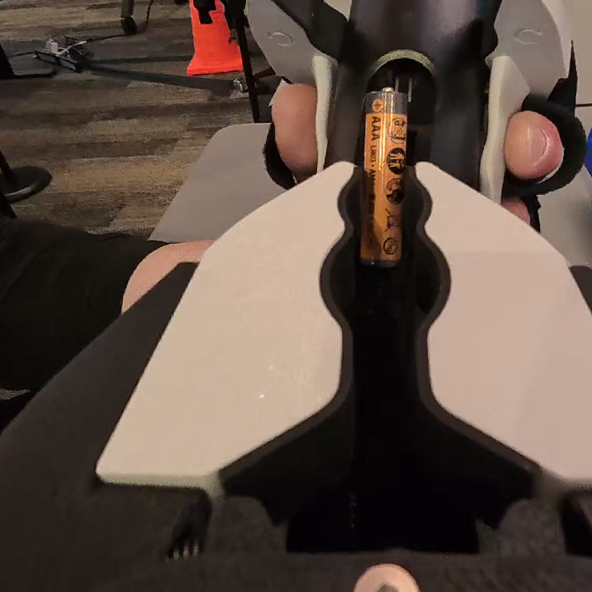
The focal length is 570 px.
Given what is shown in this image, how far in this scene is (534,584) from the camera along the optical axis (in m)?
0.053

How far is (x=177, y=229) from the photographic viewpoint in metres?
0.514

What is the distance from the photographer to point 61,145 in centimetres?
253.9

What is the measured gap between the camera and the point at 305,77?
17.6 cm

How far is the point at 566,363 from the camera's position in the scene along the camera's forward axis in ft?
0.245

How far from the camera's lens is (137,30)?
3.739 metres

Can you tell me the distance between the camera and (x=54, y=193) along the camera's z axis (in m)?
2.225

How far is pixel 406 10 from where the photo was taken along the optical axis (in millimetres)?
147
